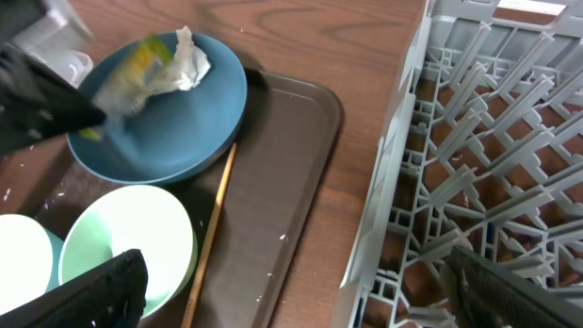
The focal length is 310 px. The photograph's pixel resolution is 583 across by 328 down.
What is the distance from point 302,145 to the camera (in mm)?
351

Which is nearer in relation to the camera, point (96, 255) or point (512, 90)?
point (96, 255)

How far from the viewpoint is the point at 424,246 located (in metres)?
0.27

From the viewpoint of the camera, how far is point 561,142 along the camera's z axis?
0.31 metres

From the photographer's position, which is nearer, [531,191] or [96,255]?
[531,191]

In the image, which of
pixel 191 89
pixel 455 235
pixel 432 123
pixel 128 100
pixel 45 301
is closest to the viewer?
pixel 45 301

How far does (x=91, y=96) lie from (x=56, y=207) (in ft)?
0.44

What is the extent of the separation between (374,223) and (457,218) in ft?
0.44

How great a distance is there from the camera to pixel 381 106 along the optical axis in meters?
0.37

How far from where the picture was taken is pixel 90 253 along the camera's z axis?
0.950ft

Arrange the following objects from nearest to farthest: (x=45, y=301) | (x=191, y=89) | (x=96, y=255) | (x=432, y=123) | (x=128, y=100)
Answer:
(x=45, y=301) → (x=96, y=255) → (x=432, y=123) → (x=128, y=100) → (x=191, y=89)

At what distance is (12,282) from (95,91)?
0.709 feet

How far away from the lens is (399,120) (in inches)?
9.46

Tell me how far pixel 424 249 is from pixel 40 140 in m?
0.34

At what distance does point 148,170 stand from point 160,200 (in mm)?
74

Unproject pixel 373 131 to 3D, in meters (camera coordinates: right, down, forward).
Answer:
(0.095, -0.038, 0.356)

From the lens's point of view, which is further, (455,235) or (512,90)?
(512,90)

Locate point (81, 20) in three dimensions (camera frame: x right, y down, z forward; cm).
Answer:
(-33.2, -22.8, 47.6)

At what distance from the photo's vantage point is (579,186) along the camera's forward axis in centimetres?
30.3

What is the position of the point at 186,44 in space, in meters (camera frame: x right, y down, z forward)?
(-0.126, -0.142, 0.362)

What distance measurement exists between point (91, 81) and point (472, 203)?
444 mm

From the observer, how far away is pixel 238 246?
308mm

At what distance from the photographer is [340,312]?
23.2 cm
